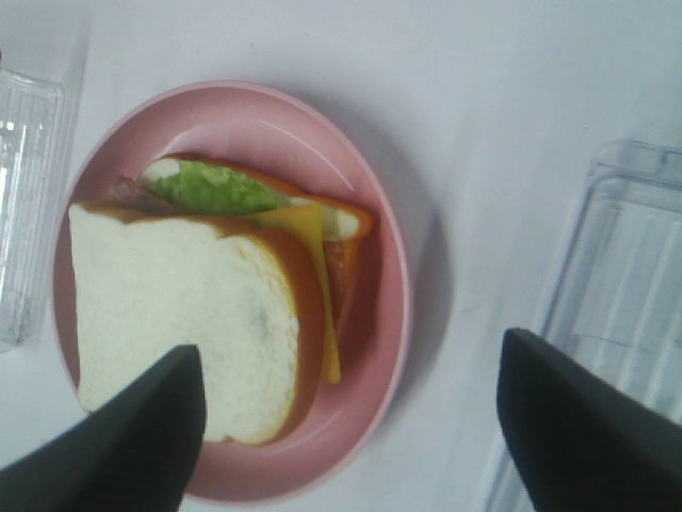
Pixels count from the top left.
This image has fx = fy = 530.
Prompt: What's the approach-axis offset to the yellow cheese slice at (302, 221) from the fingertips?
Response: 11.9 cm

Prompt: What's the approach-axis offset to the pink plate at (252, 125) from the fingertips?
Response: 17.1 cm

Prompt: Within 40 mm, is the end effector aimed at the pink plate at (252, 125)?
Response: nope

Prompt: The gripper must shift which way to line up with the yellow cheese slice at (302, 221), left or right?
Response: left

